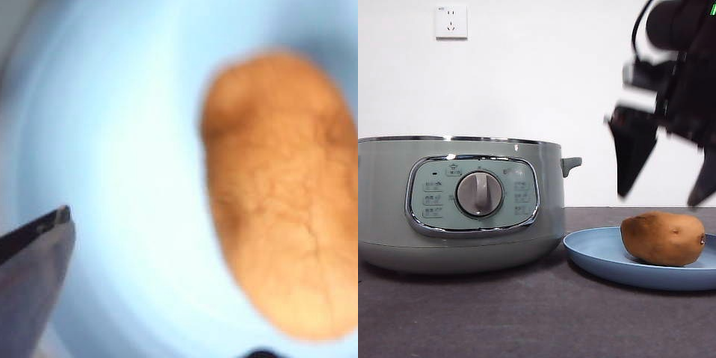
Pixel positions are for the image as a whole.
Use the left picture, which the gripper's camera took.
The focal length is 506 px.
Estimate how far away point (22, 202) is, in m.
0.20
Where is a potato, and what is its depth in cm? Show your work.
Location: (292, 187)
Edges: (253, 57), (330, 339)
Apparent size = √((330 - 253)² + (339 - 57)²) = 292 px
Real size ≈ 9.2 cm
Depth = focal length · real size / apparent size = 506 · 9.2 / 292 = 15.9 cm
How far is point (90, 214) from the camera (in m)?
0.21
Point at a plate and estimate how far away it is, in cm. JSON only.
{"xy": [112, 112], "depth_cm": 21.0}
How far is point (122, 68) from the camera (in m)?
0.21
